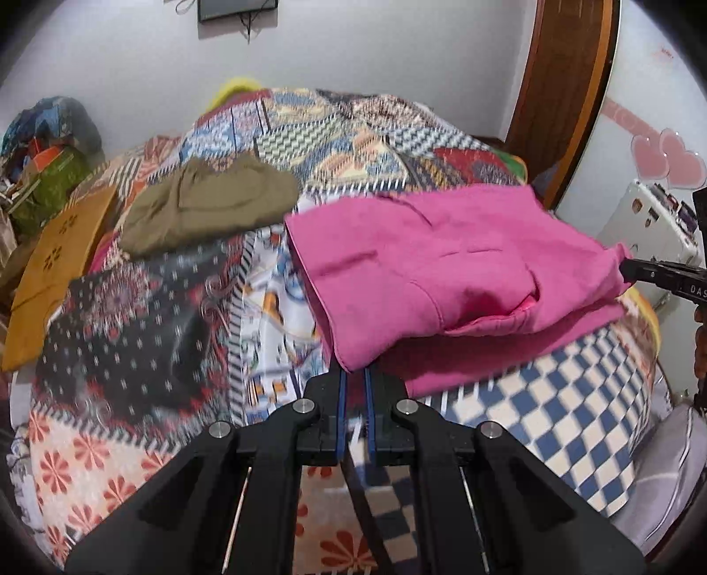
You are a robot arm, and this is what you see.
In this picture, how far from the camera is pixel (473, 330) (millimetres)? Number only.
132
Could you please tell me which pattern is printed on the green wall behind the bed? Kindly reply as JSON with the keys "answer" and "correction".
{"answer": null, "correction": "The wall behind the bed is not green; it is a plain pale grey or white with no printed pattern."}
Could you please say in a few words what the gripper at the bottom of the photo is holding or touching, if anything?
The edge of the pink fabric.
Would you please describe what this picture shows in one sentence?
A robot gripper reaches over a bed with a colourful patchwork cover, where a pink piece of fabric and a folded olive-brown cloth are lying, while another gripper is visible at the right.
